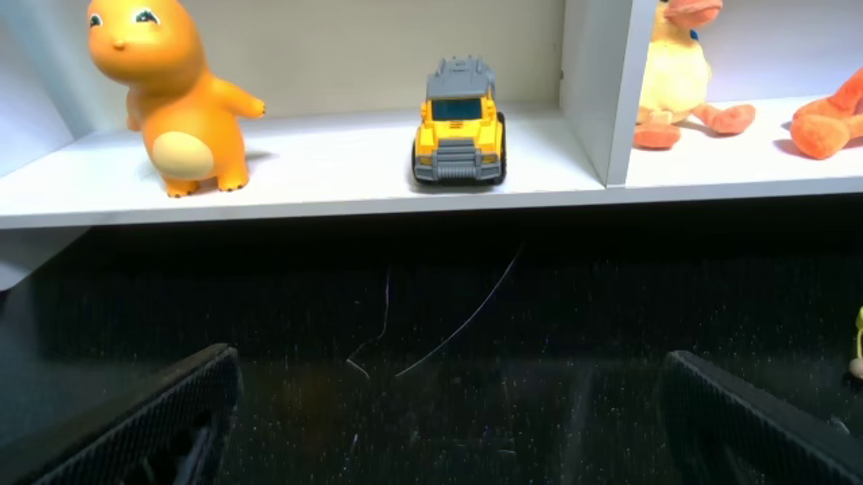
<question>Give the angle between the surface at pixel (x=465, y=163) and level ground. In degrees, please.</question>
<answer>81°</answer>
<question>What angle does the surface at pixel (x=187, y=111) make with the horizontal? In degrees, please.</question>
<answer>71°</answer>
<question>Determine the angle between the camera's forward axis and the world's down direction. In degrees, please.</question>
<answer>56°</answer>
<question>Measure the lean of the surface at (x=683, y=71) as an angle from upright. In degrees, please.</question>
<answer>22°</answer>
